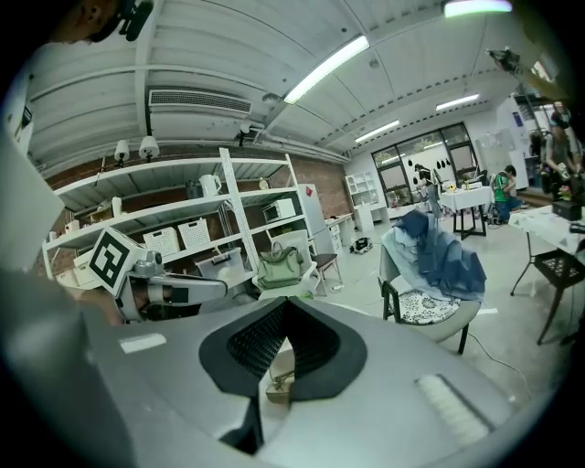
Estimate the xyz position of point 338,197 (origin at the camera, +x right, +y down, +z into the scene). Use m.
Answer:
(1.511, -1.042, 4.163)

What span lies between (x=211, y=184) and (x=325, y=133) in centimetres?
321.8

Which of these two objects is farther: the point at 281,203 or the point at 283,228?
the point at 283,228

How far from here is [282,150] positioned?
264.7cm

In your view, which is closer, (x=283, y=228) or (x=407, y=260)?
(x=407, y=260)

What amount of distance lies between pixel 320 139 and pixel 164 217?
12.708 feet

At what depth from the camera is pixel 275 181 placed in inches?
101.78

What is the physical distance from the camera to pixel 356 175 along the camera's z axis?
4228 millimetres

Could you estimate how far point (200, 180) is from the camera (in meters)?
1.250

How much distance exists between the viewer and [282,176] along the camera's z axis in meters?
2.725

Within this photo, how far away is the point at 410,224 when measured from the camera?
598 millimetres

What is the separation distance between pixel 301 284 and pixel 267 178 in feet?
6.418

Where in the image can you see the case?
(279, 378)

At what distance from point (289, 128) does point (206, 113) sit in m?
1.794

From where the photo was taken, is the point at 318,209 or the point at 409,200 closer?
the point at 318,209

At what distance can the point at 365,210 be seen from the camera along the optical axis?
13.078 feet

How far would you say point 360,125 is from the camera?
2596 millimetres

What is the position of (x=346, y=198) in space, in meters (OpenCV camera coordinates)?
(1.943, -1.113, 4.527)
